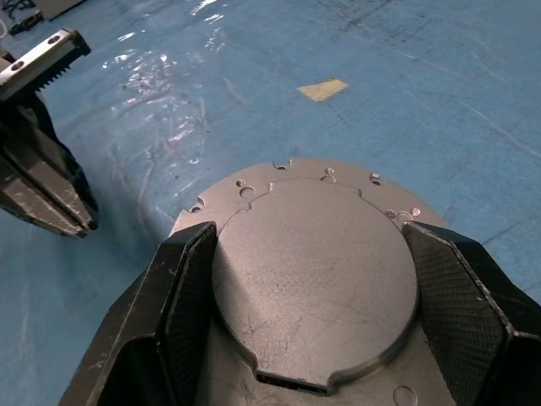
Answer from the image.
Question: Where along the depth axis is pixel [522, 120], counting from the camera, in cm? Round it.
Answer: Approx. 17 cm

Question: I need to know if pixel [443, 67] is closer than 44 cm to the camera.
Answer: Yes

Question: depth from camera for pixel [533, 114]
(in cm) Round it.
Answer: Approx. 17 cm

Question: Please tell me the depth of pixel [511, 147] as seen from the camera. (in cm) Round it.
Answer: Approx. 17 cm

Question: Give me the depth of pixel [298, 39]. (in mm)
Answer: Approx. 288 mm

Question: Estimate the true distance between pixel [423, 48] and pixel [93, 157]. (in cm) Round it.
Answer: Approx. 26 cm

